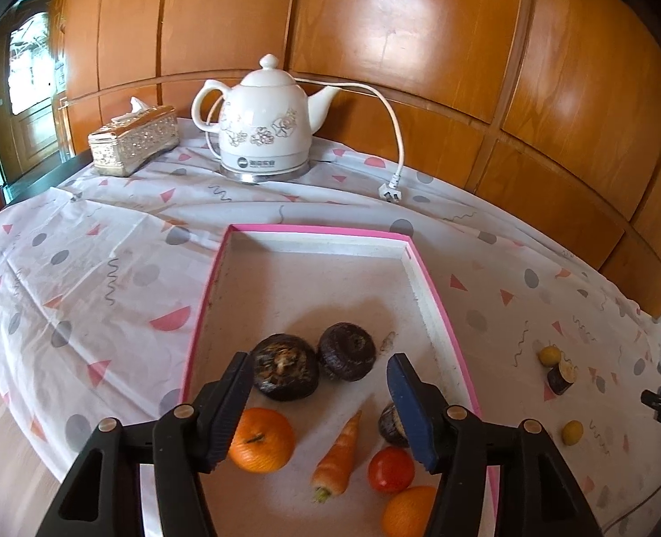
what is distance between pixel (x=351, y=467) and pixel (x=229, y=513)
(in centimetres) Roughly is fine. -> 8
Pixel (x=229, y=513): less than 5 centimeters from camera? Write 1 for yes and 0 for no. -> 0
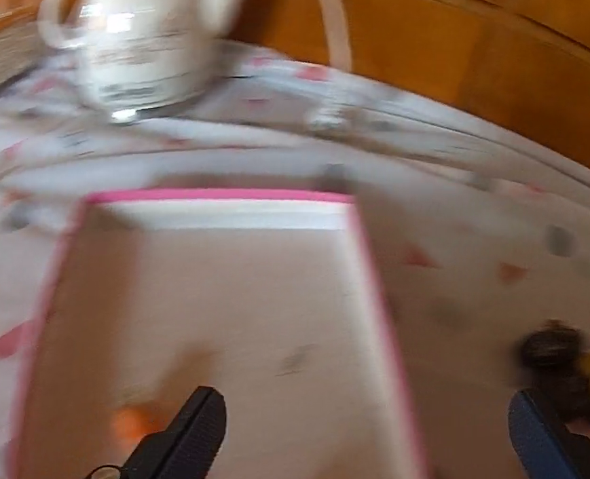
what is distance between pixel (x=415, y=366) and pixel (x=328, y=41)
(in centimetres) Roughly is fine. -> 38
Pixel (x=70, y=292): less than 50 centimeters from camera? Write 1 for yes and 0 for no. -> 1
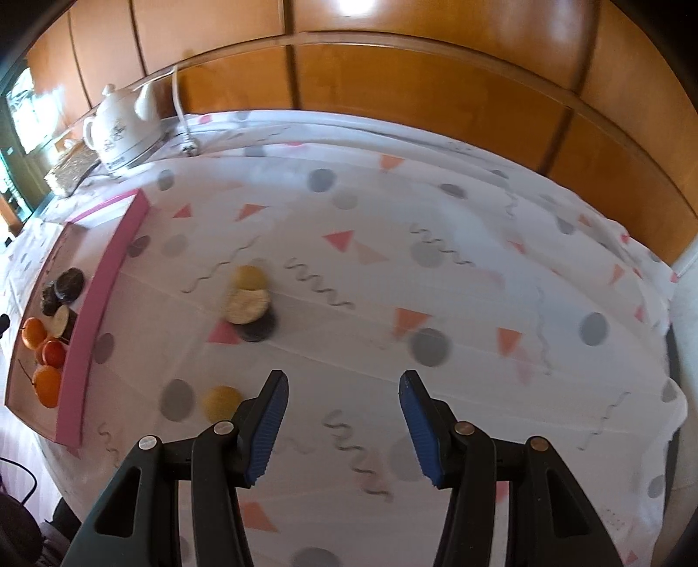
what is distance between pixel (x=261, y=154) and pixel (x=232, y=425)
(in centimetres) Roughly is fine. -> 30
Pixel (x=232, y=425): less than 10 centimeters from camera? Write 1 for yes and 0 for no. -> 1
